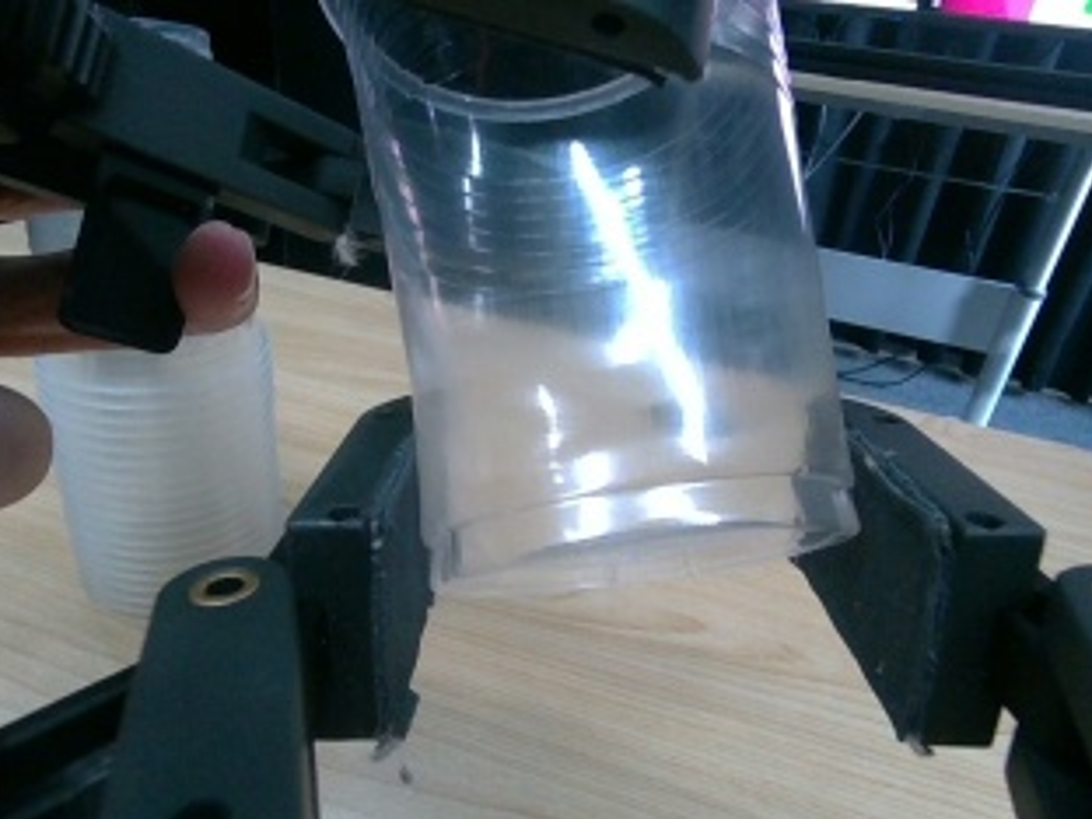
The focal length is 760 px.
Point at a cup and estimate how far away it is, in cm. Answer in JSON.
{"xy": [635, 453], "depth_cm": 7.3}
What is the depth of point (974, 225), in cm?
191.8
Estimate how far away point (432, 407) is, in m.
0.08
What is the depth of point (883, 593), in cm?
8.2
